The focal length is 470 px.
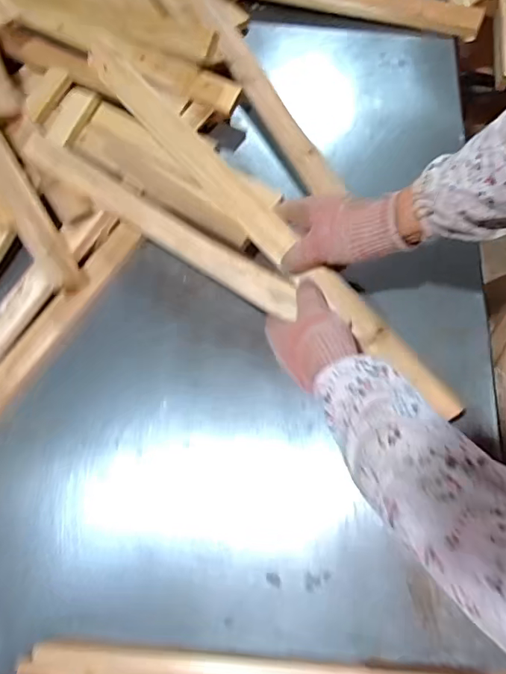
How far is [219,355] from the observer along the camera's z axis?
599 mm

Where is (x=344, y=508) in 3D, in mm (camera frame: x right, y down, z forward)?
(101, 191, 525)

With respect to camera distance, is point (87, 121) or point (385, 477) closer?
point (385, 477)

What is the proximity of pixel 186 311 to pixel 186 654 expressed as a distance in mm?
373

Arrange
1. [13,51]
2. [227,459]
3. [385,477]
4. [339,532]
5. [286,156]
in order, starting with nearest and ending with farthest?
[385,477], [339,532], [227,459], [286,156], [13,51]

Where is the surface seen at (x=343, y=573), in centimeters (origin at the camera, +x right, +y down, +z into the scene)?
(9.4, 24.7, 49.2)

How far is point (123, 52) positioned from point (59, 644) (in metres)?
0.77

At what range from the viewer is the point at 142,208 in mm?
588

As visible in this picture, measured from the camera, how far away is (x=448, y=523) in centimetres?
30.2

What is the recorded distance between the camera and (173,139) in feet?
1.90

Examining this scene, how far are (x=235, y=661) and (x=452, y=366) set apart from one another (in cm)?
38.2

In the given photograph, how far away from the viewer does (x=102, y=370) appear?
59.6 cm

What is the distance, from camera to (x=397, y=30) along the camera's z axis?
0.71m

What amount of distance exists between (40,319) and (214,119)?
1.236 feet

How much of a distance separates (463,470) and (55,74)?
2.528ft

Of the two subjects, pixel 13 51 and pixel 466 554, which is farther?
pixel 13 51

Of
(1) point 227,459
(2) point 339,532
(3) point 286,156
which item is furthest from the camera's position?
(3) point 286,156

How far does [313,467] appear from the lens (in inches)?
21.59

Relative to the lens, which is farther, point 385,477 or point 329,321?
point 329,321

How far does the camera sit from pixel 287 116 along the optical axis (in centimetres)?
67.4

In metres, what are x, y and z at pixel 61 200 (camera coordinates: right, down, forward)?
(-0.253, -0.180, 0.626)

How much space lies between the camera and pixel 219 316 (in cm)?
60.5

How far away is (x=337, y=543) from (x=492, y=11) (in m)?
1.03
